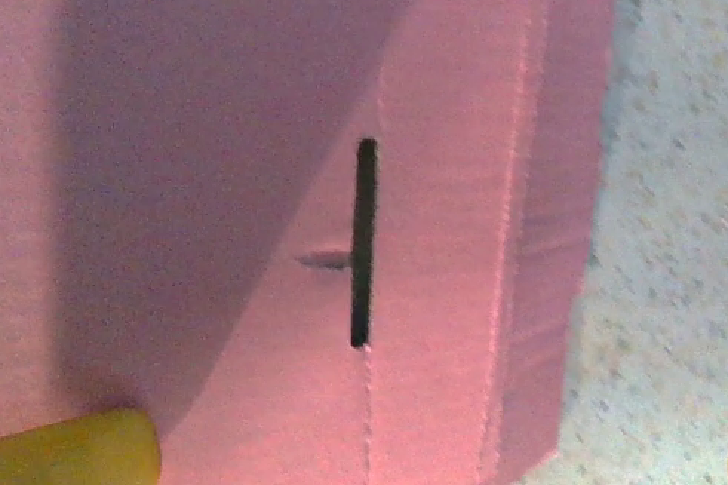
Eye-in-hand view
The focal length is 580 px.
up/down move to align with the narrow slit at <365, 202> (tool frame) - up 3.0cm
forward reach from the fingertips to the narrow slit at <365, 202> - 2.8cm
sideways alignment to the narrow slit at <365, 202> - left 1.4cm
